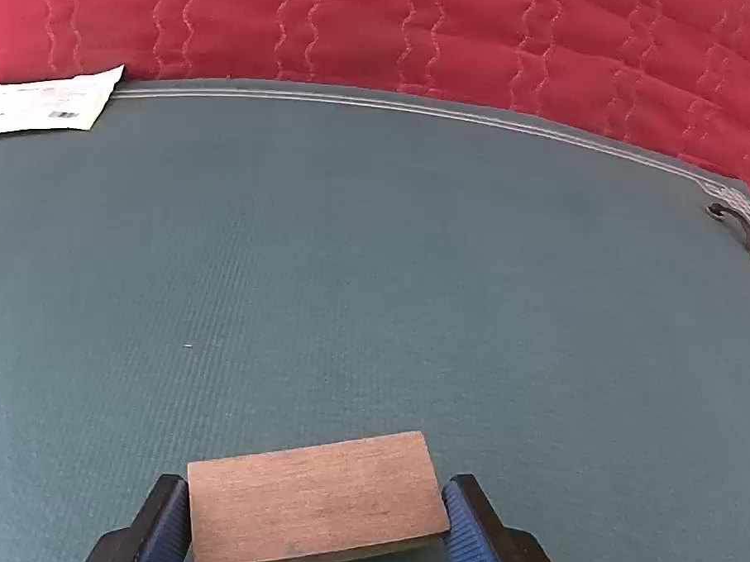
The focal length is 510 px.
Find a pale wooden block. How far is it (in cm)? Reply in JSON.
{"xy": [279, 511], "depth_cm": 11.0}
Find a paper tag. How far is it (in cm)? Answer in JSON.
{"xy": [50, 103], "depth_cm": 30.4}
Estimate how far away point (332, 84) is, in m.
0.37
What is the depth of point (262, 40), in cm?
33.9
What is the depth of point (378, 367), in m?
0.18
